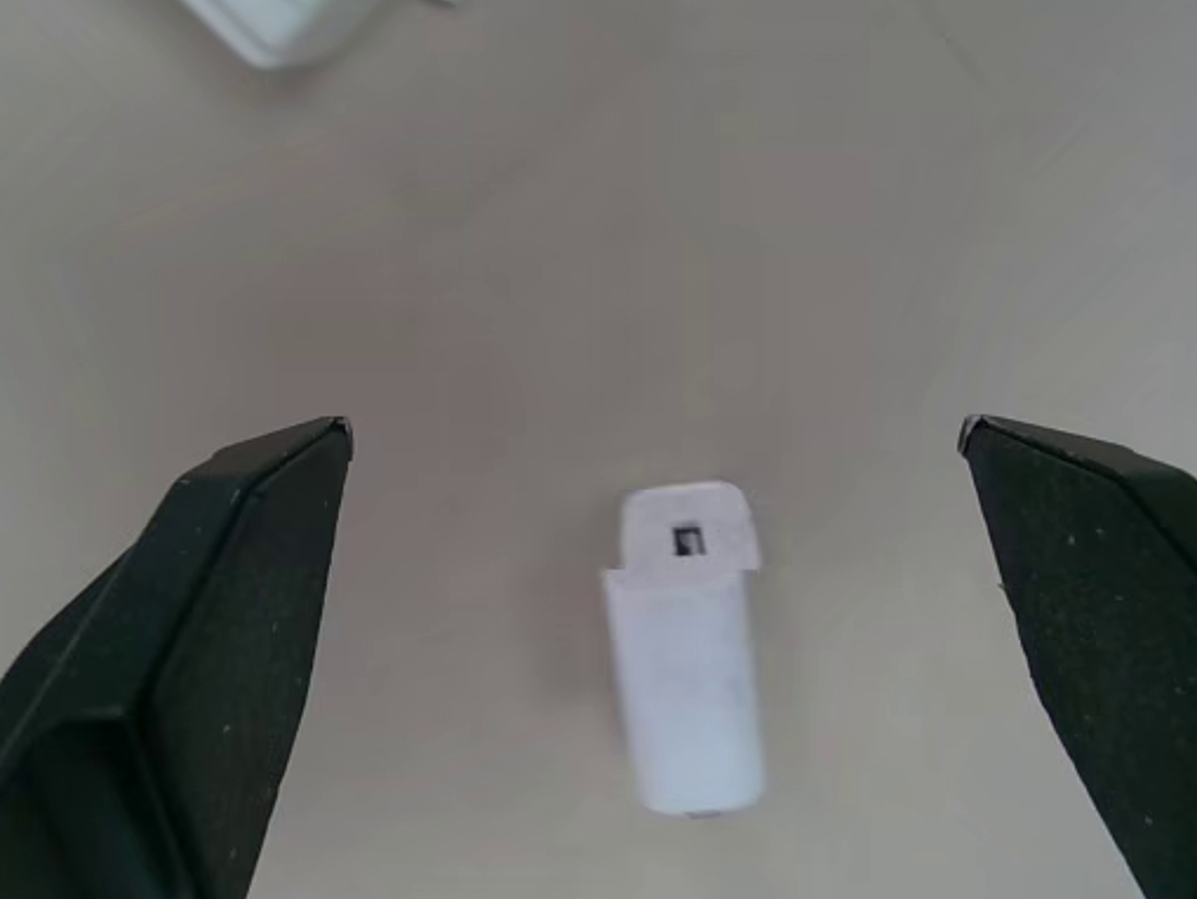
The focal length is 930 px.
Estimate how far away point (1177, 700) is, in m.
0.068
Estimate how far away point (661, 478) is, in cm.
16.2
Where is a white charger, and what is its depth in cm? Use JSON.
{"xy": [687, 648], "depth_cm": 15.2}
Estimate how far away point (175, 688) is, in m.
0.061
